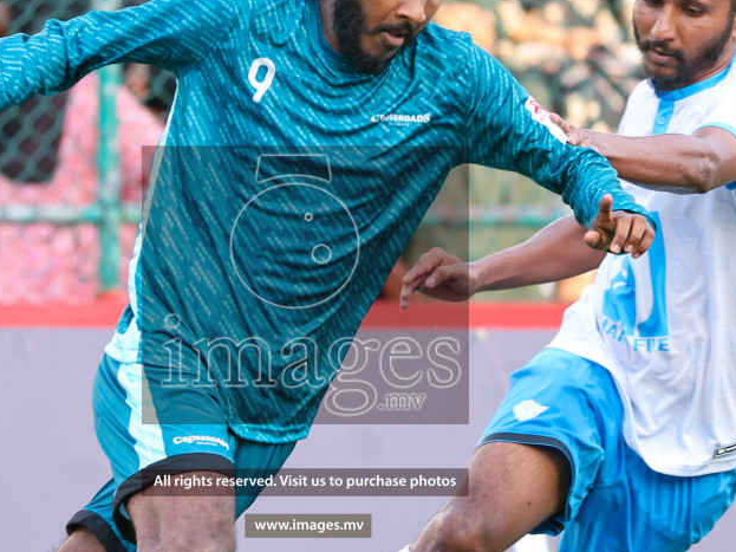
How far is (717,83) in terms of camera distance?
361 inches

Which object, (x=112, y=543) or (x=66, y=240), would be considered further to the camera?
(x=66, y=240)

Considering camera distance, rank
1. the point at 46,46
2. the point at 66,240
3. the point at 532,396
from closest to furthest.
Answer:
the point at 46,46, the point at 532,396, the point at 66,240

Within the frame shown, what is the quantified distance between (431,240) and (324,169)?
516 cm

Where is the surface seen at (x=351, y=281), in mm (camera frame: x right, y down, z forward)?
(-36, 13, 8400)

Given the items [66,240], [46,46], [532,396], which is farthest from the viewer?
[66,240]

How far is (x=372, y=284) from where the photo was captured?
8.53m

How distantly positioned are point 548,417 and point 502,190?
472 cm

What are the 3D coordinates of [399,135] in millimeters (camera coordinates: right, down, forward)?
(70, -308, 8368)

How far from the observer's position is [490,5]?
13.6m

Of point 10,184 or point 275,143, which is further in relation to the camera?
point 10,184

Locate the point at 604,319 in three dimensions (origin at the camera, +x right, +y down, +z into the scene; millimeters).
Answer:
(593, 110, 9589)

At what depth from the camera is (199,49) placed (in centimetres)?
821

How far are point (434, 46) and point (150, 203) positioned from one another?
72 cm

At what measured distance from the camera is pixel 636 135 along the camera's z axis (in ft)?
30.2

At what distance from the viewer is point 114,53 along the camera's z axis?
7931mm

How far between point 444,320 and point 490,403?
17.1 inches

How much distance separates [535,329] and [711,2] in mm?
3345

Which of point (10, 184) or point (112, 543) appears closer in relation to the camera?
point (112, 543)

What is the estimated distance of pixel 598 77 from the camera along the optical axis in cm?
1366

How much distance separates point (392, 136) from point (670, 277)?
1.22m

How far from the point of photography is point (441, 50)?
8.48 m

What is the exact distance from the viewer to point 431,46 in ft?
27.9
